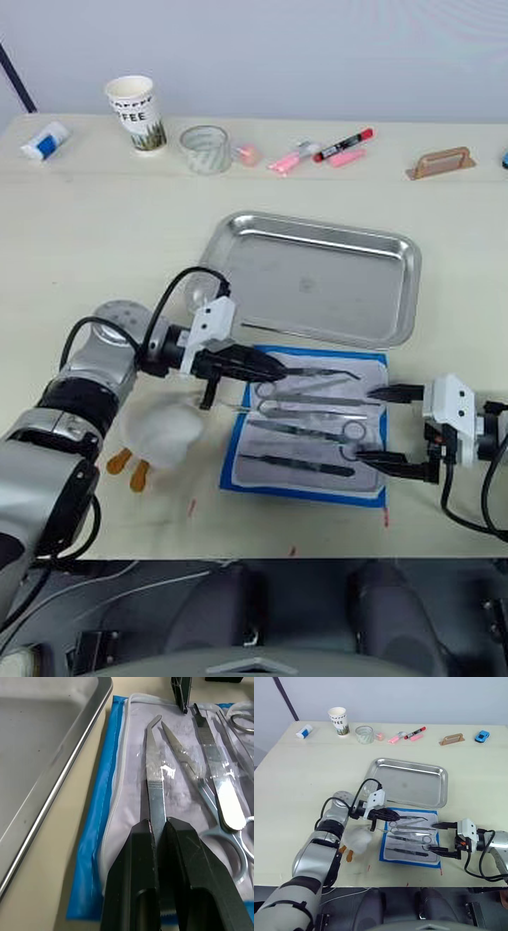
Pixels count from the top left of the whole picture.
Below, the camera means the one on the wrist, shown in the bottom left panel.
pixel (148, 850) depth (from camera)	69 mm
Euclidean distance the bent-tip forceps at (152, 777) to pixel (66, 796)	51 mm
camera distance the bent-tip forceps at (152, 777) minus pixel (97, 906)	35 mm
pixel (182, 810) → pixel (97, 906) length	62 mm
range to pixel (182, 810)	109 mm
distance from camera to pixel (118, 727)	151 mm
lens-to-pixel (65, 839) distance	107 mm
